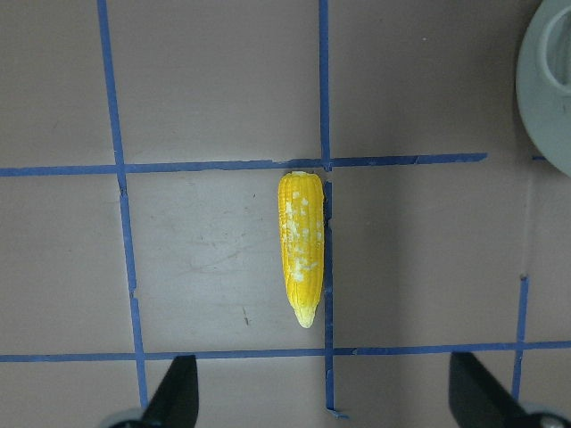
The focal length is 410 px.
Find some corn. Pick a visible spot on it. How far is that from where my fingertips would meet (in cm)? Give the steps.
Where the fingertips would meet: at (319, 363), depth ≈ 16.0 cm
Corn: at (300, 189), depth ≈ 43.1 cm
Forward = object depth - fingertip depth = 43.1 - 16.0 = 27.1 cm
Right of the fingertips ≈ 0.0 cm
Down from the fingertips ≈ -8.5 cm
Total distance = sqrt(forward^2 + right^2 + down^2) = sqrt(27.1^2 + 0.0^2 + (-8.5)^2) = 28.4 cm
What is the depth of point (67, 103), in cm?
46.2
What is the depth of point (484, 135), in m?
0.466
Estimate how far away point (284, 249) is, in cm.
45.2
